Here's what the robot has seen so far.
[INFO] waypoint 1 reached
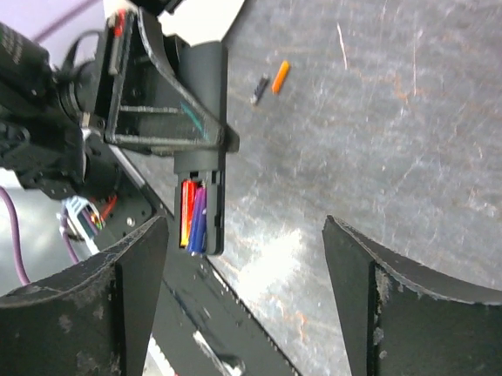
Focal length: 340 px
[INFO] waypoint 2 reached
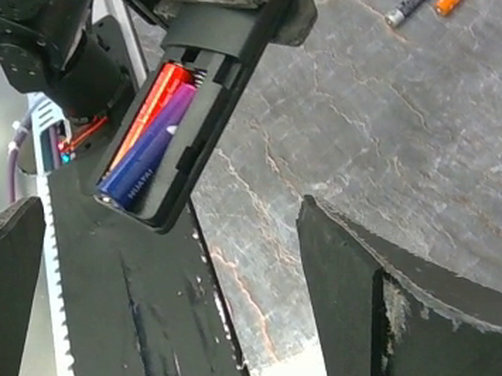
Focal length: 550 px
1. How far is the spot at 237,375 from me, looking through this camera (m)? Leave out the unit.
0.331
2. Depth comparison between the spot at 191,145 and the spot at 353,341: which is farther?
spot at 191,145
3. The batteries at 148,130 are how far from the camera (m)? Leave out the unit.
0.161
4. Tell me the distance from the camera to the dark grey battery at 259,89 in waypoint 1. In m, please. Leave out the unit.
0.452
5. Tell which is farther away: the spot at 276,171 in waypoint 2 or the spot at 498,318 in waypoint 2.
spot at 276,171 in waypoint 2
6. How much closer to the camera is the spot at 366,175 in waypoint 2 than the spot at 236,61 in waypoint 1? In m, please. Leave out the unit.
0.129
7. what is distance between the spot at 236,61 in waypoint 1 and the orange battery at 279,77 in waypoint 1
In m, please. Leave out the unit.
0.081
